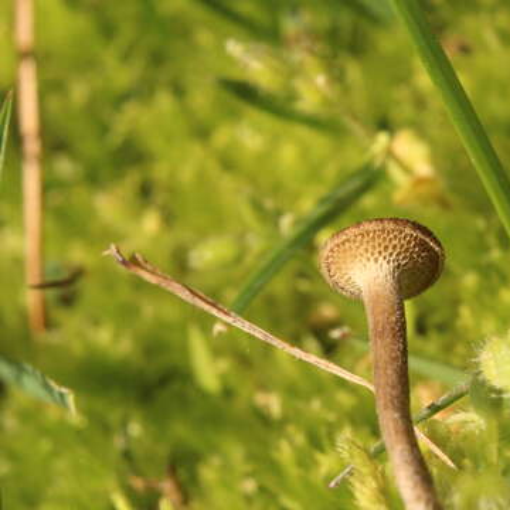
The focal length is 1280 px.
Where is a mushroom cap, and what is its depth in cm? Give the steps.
Pixel: (383, 257)
Opposite edges: (319, 258), (442, 254)
Span in pixels = √((442 - 319)² + (258 - 254)²) = 123 px
Real span ≈ 1.6 cm
Depth = focal length × real span / span in pixels = 1280 × 1.6 / 123 = 16.7 cm
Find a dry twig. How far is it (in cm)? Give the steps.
Pixel: (245, 325)
Opposite edges: (109, 248), (455, 466)
Span in pixels = √((455 - 109)² + (466 - 248)²) = 409 px
Real span ≈ 5.4 cm
Depth = focal length × real span / span in pixels = 1280 × 5.4 / 409 = 16.9 cm
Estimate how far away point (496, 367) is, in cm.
14.2
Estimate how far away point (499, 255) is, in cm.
20.3
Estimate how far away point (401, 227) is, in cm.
16.0
